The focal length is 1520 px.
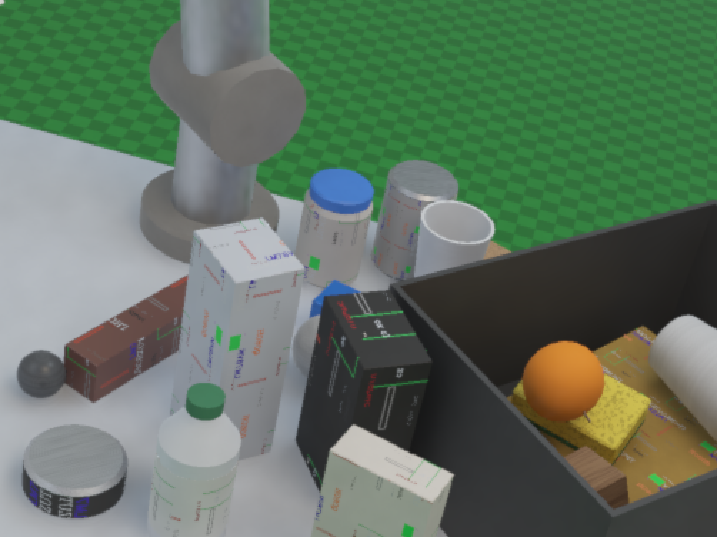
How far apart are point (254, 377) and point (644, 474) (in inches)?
13.98

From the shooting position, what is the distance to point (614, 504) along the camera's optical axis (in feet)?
4.023

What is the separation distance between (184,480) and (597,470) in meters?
0.334

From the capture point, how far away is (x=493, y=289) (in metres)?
1.379

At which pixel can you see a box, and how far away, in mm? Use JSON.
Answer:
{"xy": [373, 536], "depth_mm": 1143}

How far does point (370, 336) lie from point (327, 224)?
11.50 inches

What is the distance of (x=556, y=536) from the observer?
1177 mm

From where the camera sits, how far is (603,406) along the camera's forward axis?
1331 millimetres

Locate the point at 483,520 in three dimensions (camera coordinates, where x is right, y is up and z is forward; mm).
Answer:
(104, -210, 1257)

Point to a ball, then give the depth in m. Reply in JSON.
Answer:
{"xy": [40, 374], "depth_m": 1.333}

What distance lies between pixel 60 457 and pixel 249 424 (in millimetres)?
164

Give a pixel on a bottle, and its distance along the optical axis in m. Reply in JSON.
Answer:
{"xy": [193, 476], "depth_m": 1.183}

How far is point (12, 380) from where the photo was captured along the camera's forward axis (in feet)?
4.502

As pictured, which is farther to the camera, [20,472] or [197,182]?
[197,182]

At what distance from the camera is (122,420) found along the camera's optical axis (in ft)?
4.445

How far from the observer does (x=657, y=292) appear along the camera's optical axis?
1542 millimetres

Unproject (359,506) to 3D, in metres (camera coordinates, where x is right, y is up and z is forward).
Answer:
(0.001, -0.179, 1.135)

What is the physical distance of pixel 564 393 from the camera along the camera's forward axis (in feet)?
4.158
